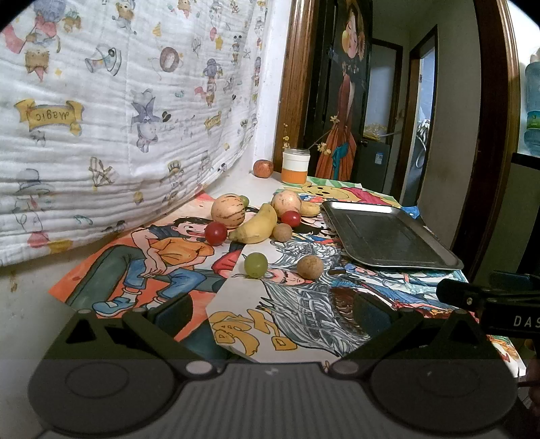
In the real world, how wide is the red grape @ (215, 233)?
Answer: It's about 1.2 inches across.
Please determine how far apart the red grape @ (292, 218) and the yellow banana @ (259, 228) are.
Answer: Around 3.6 inches, point to point.
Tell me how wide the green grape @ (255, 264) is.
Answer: It measures about 1.0 inches.
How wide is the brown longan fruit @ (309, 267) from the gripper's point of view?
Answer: Around 1.2 inches across.
